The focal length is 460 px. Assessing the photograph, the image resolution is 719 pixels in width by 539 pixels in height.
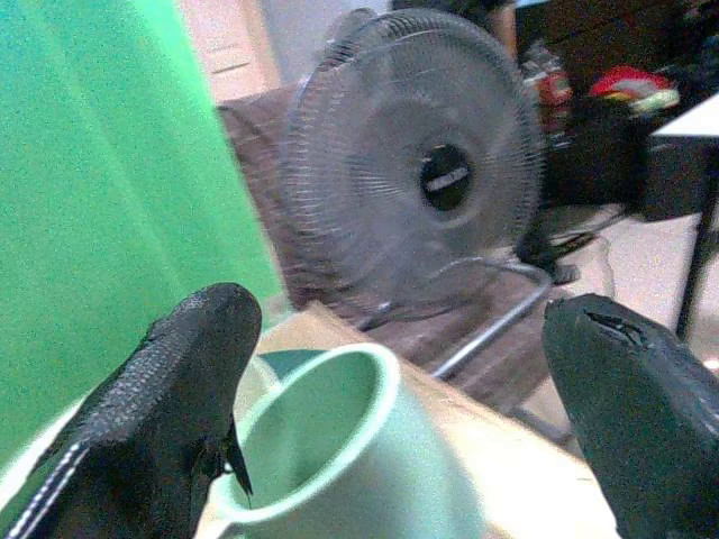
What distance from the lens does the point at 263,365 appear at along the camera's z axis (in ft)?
0.855

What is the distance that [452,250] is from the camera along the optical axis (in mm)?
683

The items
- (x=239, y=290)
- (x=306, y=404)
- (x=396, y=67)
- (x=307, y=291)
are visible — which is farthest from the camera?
(x=307, y=291)

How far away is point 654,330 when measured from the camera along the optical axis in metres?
0.072

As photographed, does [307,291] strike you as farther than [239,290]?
Yes

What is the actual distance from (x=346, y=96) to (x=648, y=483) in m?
0.555

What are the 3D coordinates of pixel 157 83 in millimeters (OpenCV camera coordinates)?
(-148, -134, 330)

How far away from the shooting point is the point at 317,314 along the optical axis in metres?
0.425

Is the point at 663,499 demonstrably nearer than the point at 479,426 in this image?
Yes

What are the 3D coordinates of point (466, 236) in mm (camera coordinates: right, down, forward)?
(156, -47, 685)

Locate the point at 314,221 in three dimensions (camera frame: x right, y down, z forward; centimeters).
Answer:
(-6.0, -5.7, 57.1)

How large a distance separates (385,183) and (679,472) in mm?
548

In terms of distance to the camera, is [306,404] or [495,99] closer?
[306,404]

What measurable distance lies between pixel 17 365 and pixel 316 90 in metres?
0.414

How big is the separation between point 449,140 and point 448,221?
0.363ft

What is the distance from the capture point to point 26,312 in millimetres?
309

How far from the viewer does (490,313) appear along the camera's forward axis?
0.783 metres

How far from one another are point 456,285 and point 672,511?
692mm

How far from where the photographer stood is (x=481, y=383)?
691 mm

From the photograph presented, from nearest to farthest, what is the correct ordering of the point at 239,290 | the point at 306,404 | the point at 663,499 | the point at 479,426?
1. the point at 663,499
2. the point at 239,290
3. the point at 306,404
4. the point at 479,426

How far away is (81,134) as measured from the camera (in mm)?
310

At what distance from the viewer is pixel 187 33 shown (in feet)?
1.097

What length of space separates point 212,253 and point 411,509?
0.897 feet
